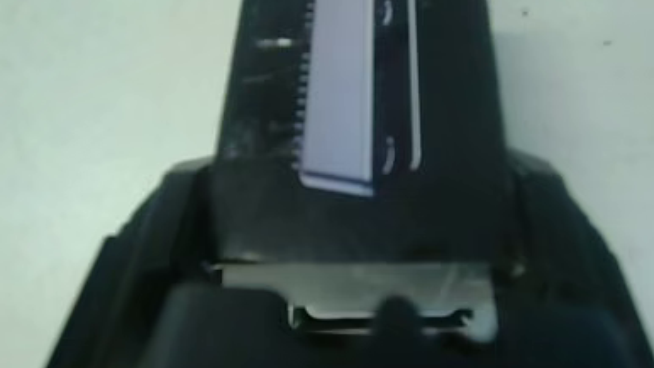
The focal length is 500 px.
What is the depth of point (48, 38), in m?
0.198
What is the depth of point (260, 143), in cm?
9.5
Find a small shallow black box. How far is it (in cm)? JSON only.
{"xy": [361, 151], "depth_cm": 9.3}
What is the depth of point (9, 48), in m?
0.197
